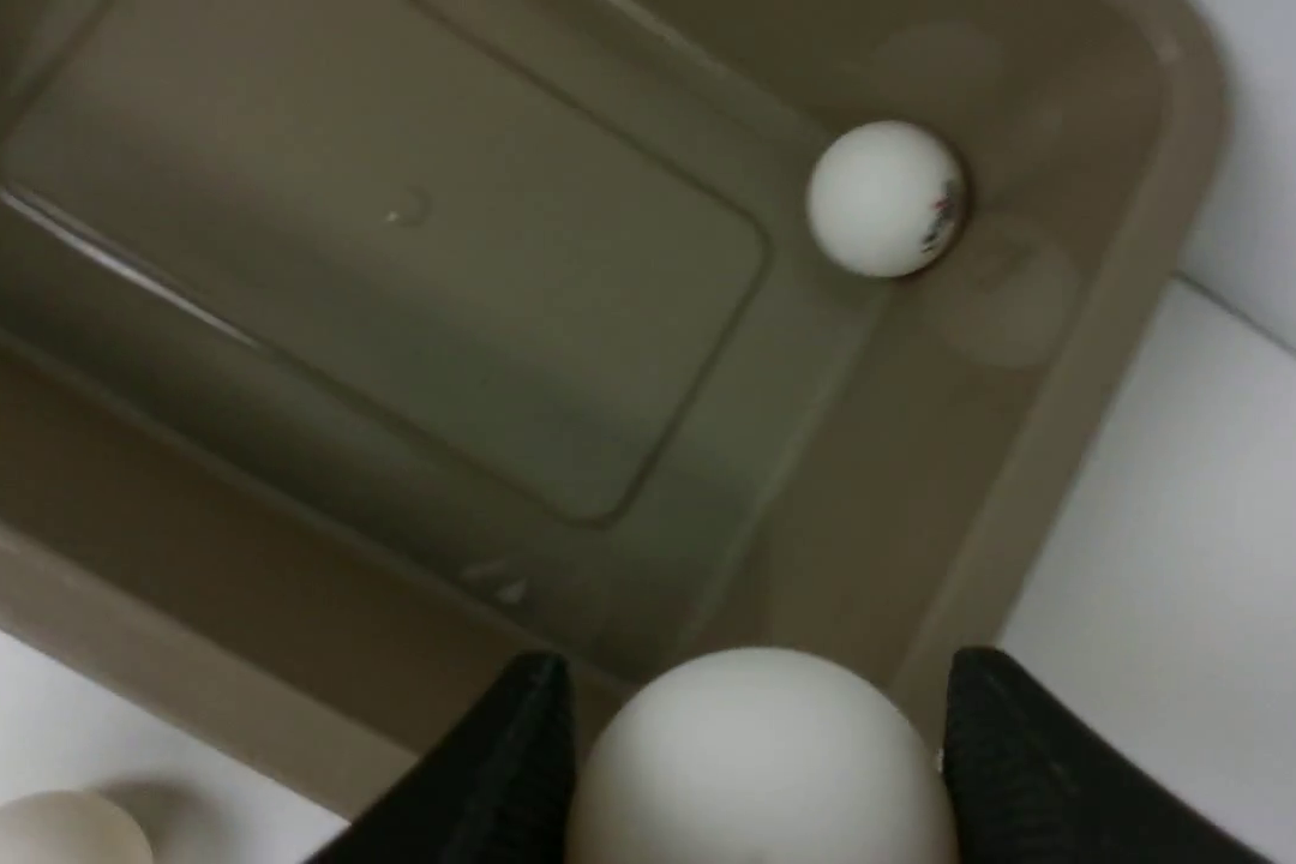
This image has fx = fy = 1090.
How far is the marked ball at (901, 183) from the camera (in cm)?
26.7
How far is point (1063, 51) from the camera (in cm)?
24.3
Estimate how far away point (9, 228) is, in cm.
25.9
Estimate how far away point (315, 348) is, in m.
0.27
